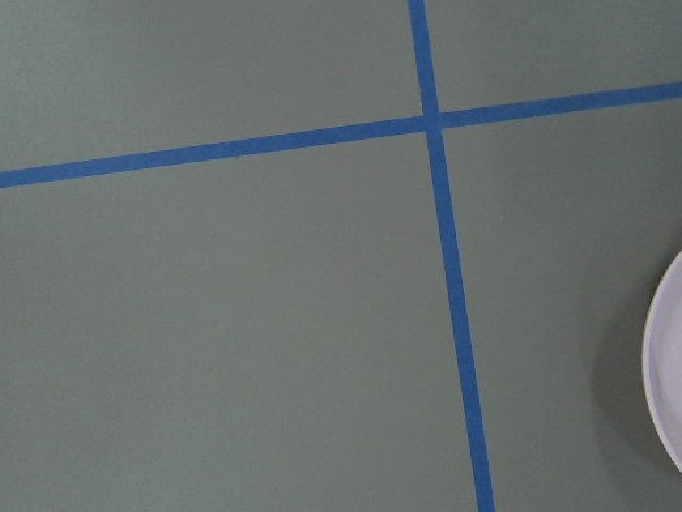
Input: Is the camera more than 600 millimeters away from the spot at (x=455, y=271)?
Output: Nope
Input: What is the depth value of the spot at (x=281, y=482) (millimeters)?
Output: It's about 363 millimeters away.
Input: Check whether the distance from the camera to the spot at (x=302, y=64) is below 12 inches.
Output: Nope
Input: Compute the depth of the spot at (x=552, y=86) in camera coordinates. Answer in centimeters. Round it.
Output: It's 38 centimeters away.
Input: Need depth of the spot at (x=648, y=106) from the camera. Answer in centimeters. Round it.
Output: About 38 centimeters from the camera.
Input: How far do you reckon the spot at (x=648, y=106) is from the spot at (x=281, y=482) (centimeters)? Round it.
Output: Around 32 centimeters.
